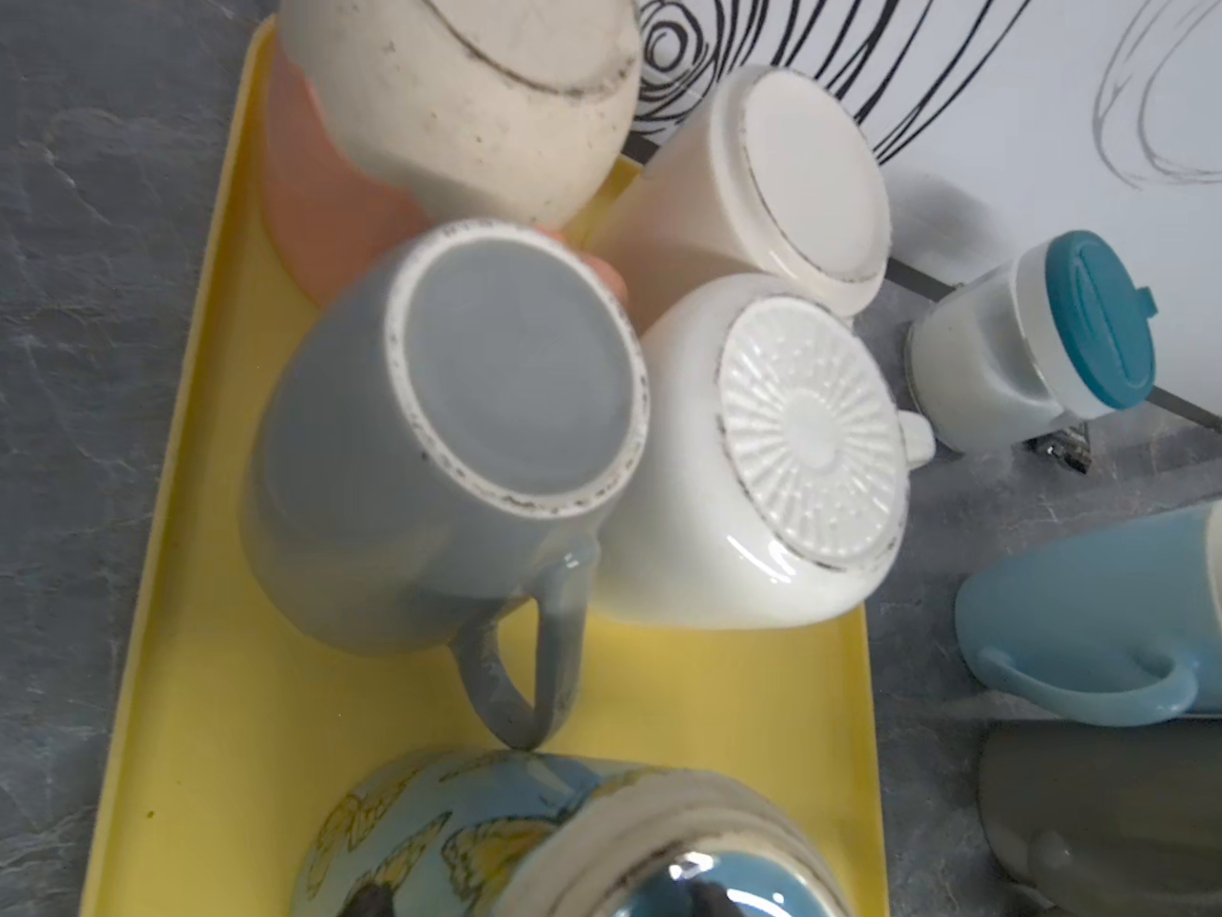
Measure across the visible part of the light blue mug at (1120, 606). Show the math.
Physical size: about 8.6 cm
Edges: (1102, 528), (1147, 723)
Size in pixels = sqrt((1147 - 1102)^2 + (723 - 528)^2) = 200 px
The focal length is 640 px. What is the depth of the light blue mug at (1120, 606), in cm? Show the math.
Distance = focal length * physical size / size in pixels = 640 * 8.6 / 200 = 27.5 cm
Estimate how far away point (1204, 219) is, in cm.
39.6
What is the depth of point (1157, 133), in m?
0.340
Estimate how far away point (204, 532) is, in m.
0.175
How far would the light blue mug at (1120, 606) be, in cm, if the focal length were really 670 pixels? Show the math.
Distance = focal length * physical size / size in pixels = 670 * 8.6 / 200 = 28.8 cm
